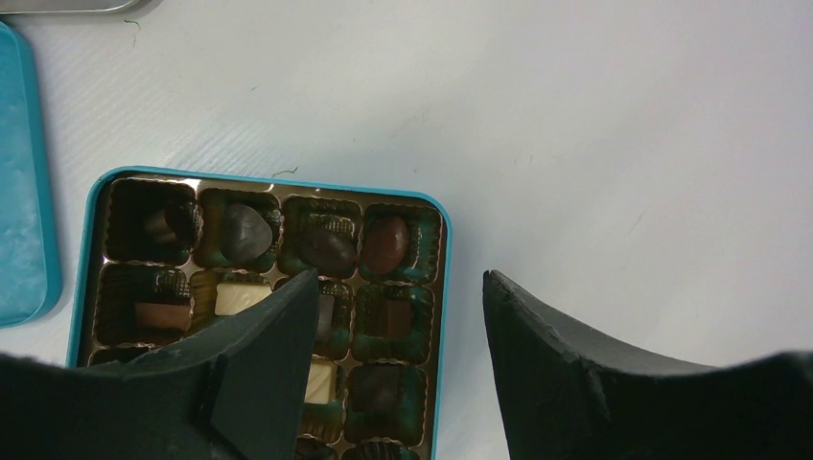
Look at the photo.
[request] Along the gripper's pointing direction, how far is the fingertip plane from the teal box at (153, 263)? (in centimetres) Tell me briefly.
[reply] 3.9 cm.
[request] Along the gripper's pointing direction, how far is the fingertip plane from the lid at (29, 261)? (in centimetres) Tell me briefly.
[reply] 6.1 cm.
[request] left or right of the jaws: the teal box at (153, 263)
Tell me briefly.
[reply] Looks like left.
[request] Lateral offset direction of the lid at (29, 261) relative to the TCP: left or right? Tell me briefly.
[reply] Should be left.
